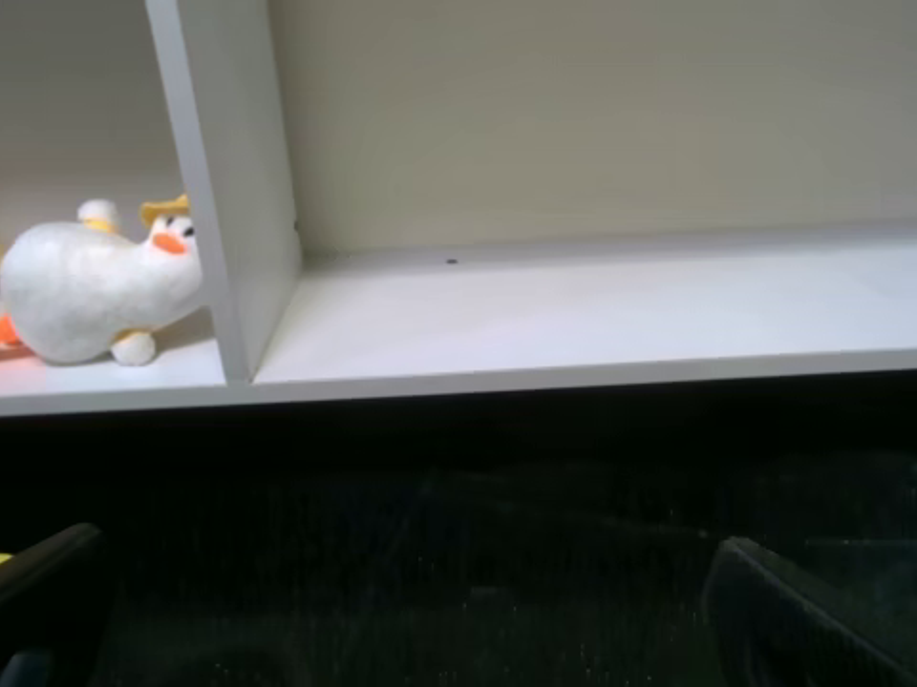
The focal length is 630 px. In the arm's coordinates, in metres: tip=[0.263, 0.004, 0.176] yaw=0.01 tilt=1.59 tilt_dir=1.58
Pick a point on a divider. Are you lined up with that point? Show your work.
Divider: pixel (232, 191)
Where the gripper would land if it went straight down: below the picture
Error right in the picture ≈ -0.091 m
Error up in the picture ≈ 0.232 m
Picture right, in the arm's axes = (cos(yaw), sin(yaw)) = (cos(0.01), sin(0.01)) = (1.000, 0.010)
Picture up, in the arm's axes = (-sin(yaw), cos(yaw)) = (-0.010, 1.000)
Move = error right × picture right + error up × picture up = -0.091 × (1.000, 0.010) + 0.232 × (-0.010, 1.000) = (-0.093, 0.231) m
Goal = tip + move = (0.263, 0.004) + (-0.093, 0.231) = (0.170, 0.235) m
Distance to move = √((-0.093)² + 0.231²) = 0.249 m
Lined up (within 0.02 m)? 0.249 ≥ 0.02, so no
